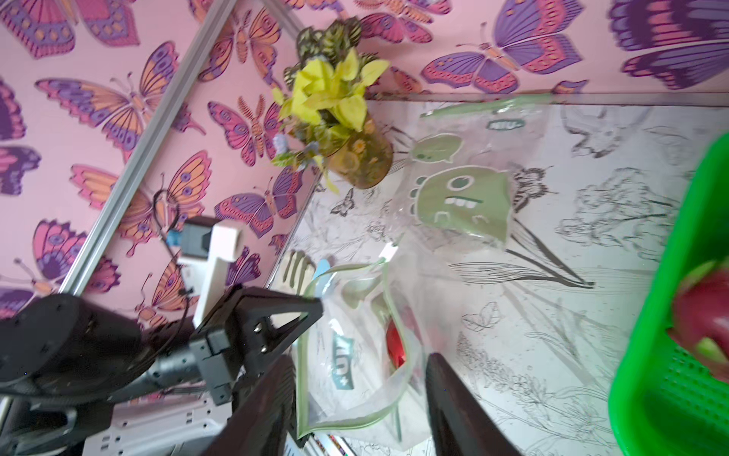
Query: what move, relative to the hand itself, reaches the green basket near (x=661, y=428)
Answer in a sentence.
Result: Move the gripper 350 mm right, 242 mm down and 107 mm forward.
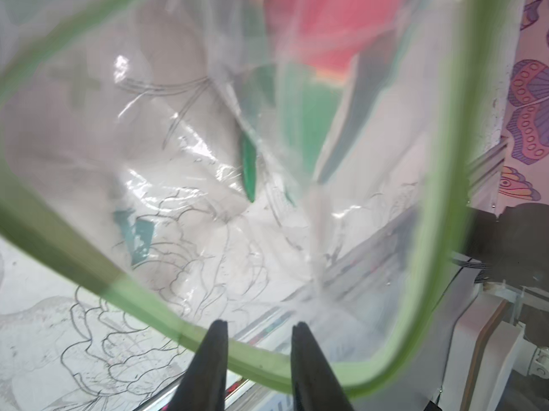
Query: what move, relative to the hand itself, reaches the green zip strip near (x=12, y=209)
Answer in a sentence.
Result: Move the gripper 114 mm left, 17 mm up and 47 mm forward.
